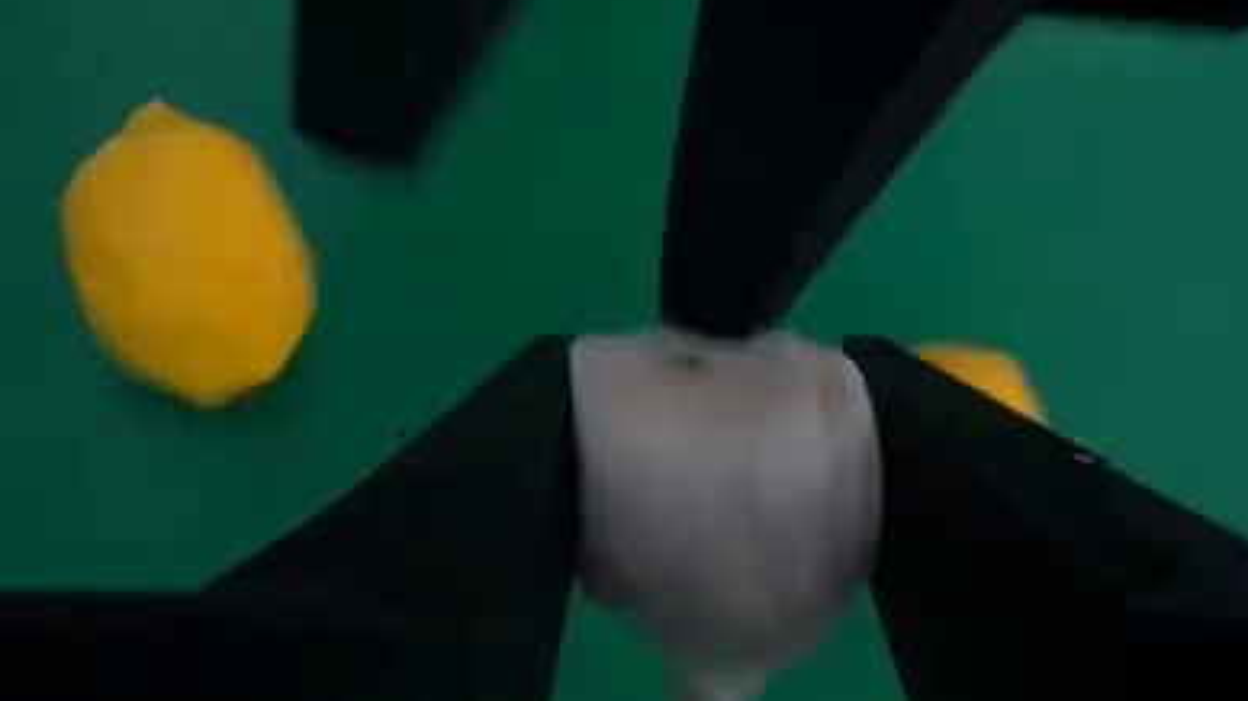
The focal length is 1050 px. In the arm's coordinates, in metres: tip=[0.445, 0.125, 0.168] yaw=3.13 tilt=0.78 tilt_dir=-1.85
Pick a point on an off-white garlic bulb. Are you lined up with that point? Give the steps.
Off-white garlic bulb: at (715, 480)
Where the gripper would land if lowered straight down: (718, 374)
Error right in the image ≈ -0.007 m
Error up in the image ≈ -0.013 m
Image right, in the arm's axes = (cos(yaw), sin(yaw)) = (cos(3.13), sin(3.13)) = (-1.000, 0.012)
Image up, in the arm's axes = (-sin(yaw), cos(yaw)) = (-0.012, -1.000)
Move = error right × image right + error up × image up = -0.007 × (-1.000, 0.012) + (-0.013) × (-0.012, -1.000) = (0.007, 0.013) m
Target = tip + move = (0.445, 0.125) + (0.007, 0.013) = (0.452, 0.138) m
Distance to move = √(0.007² + 0.013²) = 0.015 m
Lined up (within 0.02 m)? 0.015 < 0.02, so yes
